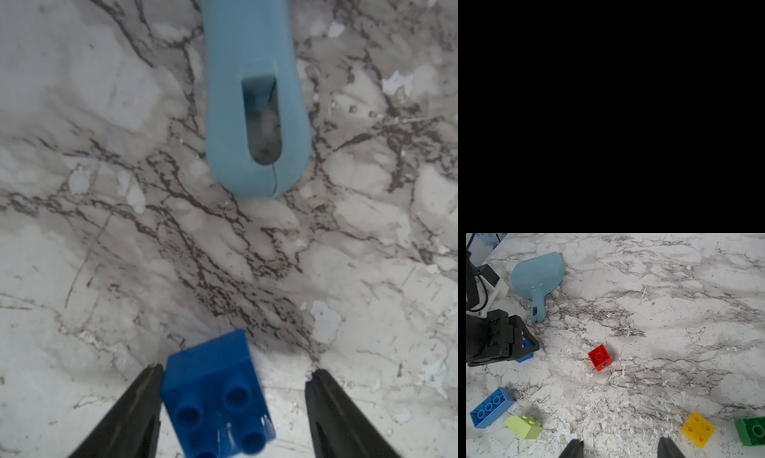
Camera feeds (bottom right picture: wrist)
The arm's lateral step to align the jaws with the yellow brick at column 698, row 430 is 11.1 cm right.
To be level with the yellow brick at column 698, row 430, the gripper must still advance 10.0 cm.
